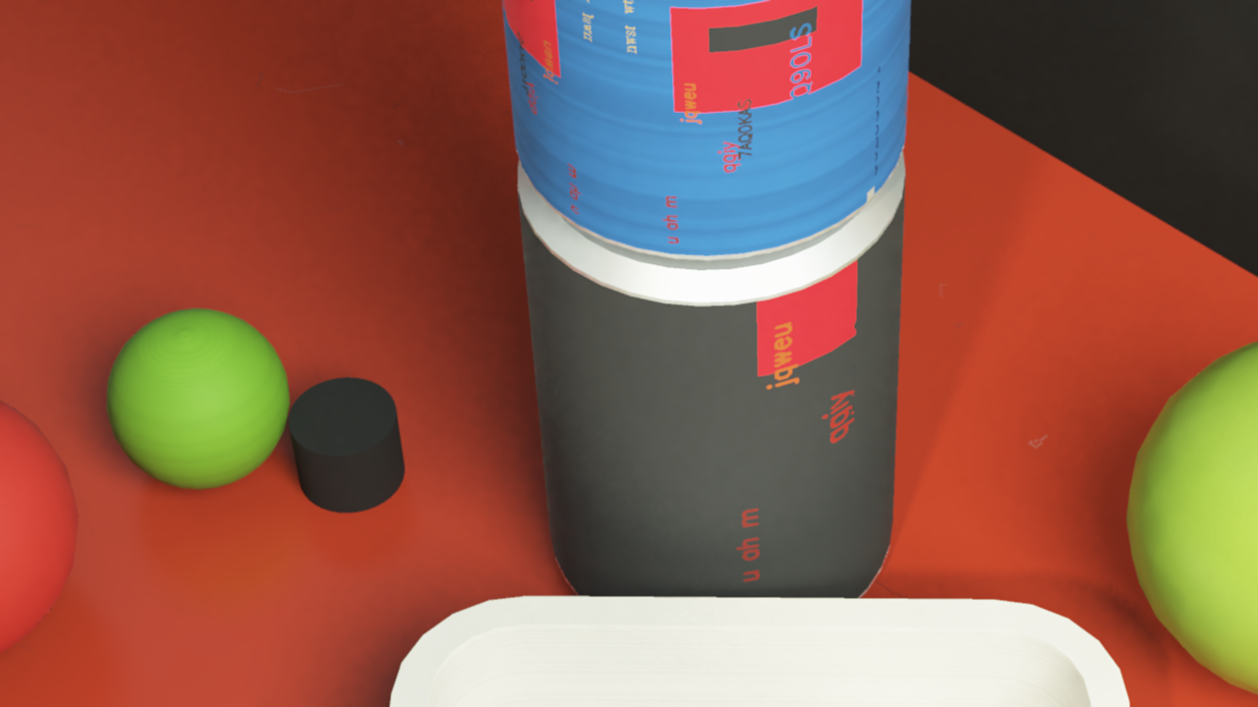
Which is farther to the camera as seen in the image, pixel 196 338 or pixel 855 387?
pixel 196 338

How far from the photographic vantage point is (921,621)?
55.4cm

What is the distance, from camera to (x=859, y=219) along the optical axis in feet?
1.725

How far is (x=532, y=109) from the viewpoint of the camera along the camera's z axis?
51.2cm

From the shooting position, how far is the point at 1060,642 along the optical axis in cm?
54.8

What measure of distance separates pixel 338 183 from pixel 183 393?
113 millimetres

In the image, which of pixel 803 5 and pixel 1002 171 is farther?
pixel 1002 171

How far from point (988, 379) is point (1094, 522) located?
0.157ft

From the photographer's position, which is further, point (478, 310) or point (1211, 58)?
point (1211, 58)

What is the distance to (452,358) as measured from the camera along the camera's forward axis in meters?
0.659

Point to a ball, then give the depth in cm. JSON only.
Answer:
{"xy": [198, 399], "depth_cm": 60.5}

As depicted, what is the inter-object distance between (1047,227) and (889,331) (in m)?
0.140

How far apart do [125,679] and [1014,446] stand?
0.658ft

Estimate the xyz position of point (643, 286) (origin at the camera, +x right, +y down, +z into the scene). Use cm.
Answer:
(0.3, -1.2, 51.9)

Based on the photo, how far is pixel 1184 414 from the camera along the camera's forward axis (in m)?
0.558

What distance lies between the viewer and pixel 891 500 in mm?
598

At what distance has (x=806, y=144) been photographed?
499mm

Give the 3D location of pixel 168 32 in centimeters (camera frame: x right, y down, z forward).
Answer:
(-12.1, -8.4, 74.8)
